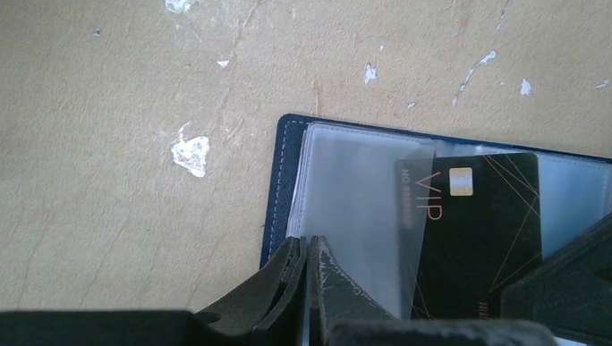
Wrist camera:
> Can the camera see the card holder right now? Reply YES or NO.
YES
> Depth estimate for the surface at 366,160, please. (in centimeters)
16 cm
> Locate the black card with one point. Answer "missing" if you can't see it.
480,222
> From this vantage point, how far off is the worktop seen at 122,97? (in centimeters)
Answer "missing" if you can't see it.
17 cm
